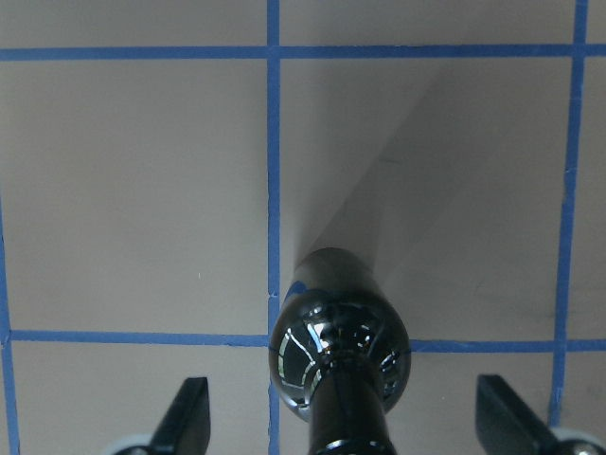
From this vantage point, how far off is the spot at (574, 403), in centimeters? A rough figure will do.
The spot at (574, 403) lies at roughly 37 cm from the camera.
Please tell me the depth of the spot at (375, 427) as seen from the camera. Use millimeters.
In this image, the depth of the spot at (375, 427) is roughly 139 mm.
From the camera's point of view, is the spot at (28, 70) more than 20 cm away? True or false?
True
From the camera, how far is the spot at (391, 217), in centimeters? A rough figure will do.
In this image, the depth of the spot at (391, 217) is roughly 36 cm.
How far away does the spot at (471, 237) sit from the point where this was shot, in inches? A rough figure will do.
The spot at (471, 237) appears at a camera distance of 14 in.
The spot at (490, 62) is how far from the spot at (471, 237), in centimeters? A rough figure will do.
The distance from the spot at (471, 237) to the spot at (490, 62) is 14 cm.
